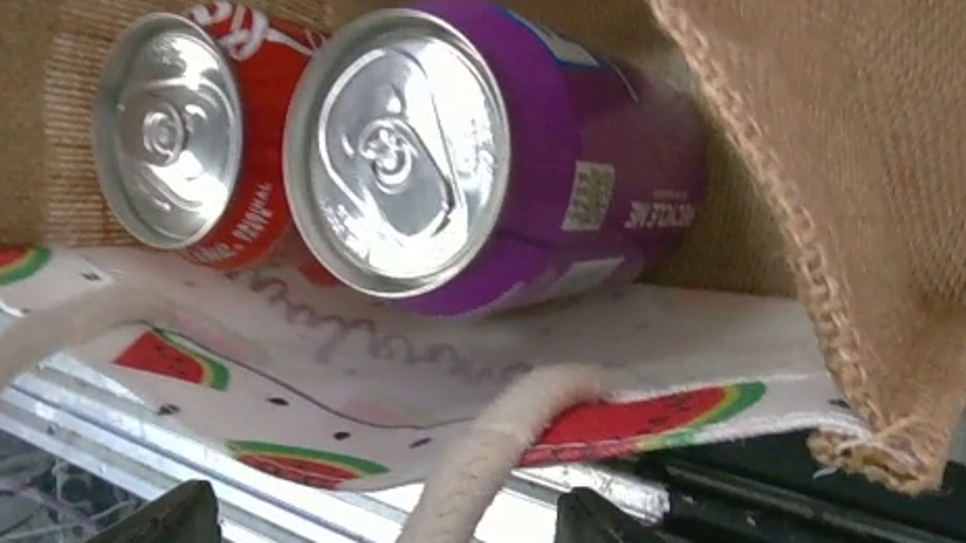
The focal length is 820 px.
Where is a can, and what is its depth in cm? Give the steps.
Location: (478, 161)
Opposite edges: (423, 312), (551, 31)
Span in the image = √((551 − 423)² + (312 − 31)²) = 309 px
Actual span ≈ 5.9 cm
Distance = focal length × actual span ÷ span in the image = 820 × 5.9 ÷ 309 = 15.7 cm
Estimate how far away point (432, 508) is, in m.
0.110
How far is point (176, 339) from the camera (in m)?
0.181
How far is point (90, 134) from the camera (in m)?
0.207
